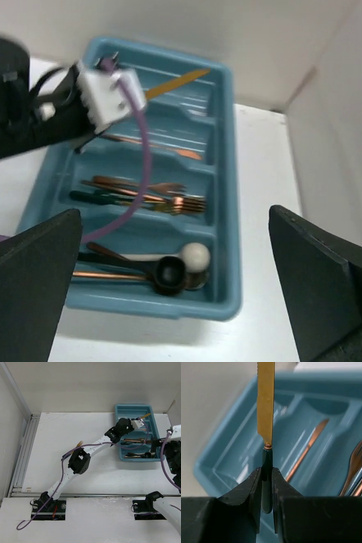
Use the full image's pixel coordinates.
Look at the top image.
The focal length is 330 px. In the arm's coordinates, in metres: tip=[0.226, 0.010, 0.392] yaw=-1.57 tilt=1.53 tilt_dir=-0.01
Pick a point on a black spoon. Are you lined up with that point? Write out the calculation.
Black spoon: at (168, 274)
Where the gripper would land, going straight down: (121, 349)
Offset right in the image: about 0.054 m
Offset up in the image: about 0.093 m
Image right, in the arm's axes = (cos(yaw), sin(yaw)) = (cos(-1.57), sin(-1.57)) = (0.001, -1.000)
Image up, in the arm's axes = (-sin(yaw), cos(yaw)) = (1.000, 0.001)
Move = offset right * image right + offset up * image up = 0.054 * (0.001, -1.000) + 0.093 * (1.000, 0.001) = (0.093, -0.054) m
Goal = tip + move = (0.226, 0.010) + (0.093, -0.054) = (0.319, -0.044) m
Length of the move = sqrt(0.093^2 + (-0.054)^2) = 0.108 m
Lined up (within 0.02 m)? 0.108 >= 0.02, so no
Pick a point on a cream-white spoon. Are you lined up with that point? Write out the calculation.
Cream-white spoon: at (194, 256)
Where the gripper would land, going straight down: (121, 349)
Offset right in the image: about 0.089 m
Offset up in the image: about 0.117 m
Image right, in the arm's axes = (cos(yaw), sin(yaw)) = (cos(-1.57), sin(-1.57)) = (0.001, -1.000)
Image up, in the arm's axes = (-sin(yaw), cos(yaw)) = (1.000, 0.001)
Move = offset right * image right + offset up * image up = 0.089 * (0.001, -1.000) + 0.117 * (1.000, 0.001) = (0.117, -0.089) m
Goal = tip + move = (0.226, 0.010) + (0.117, -0.089) = (0.343, -0.079) m
Length of the move = sqrt(0.117^2 + (-0.089)^2) = 0.147 m
Lined up (within 0.02 m)? 0.147 >= 0.02, so no
